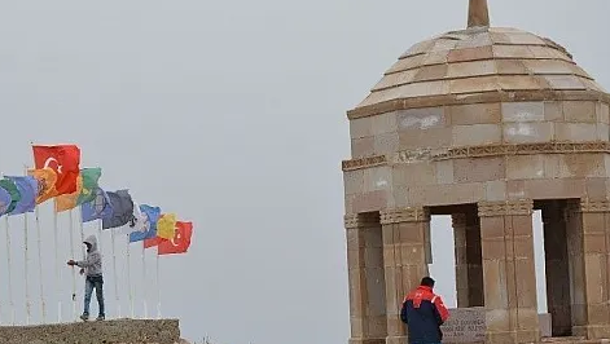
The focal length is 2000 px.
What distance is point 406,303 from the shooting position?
108 ft

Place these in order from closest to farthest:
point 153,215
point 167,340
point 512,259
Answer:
1. point 512,259
2. point 167,340
3. point 153,215

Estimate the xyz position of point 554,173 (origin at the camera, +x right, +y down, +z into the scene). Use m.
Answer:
(4.18, 0.03, 33.43)

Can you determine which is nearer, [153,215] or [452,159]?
[452,159]

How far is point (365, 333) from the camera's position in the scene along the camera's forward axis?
3517cm

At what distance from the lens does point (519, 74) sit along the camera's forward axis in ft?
111

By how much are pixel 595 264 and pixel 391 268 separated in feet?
11.2

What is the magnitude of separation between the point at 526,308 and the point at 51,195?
21.9m

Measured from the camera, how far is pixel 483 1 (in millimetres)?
35891

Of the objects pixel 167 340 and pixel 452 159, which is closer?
pixel 452 159

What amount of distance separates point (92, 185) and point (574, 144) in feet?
76.3

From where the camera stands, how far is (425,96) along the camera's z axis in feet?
110

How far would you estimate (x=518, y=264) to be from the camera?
109 feet

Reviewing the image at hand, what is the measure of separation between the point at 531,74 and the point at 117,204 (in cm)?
2350

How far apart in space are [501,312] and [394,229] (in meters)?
2.30

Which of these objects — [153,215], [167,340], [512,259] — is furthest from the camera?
[153,215]

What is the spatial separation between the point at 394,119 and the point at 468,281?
5411 mm

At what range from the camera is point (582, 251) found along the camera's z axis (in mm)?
33730

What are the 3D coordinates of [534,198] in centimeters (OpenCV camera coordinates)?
(382, 44, 3328)

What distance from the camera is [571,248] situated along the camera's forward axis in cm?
3448

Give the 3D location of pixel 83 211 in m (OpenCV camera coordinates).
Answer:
(-6.06, 1.08, 54.75)

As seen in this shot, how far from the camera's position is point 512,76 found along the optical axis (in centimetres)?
3388

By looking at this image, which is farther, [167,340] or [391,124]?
[167,340]
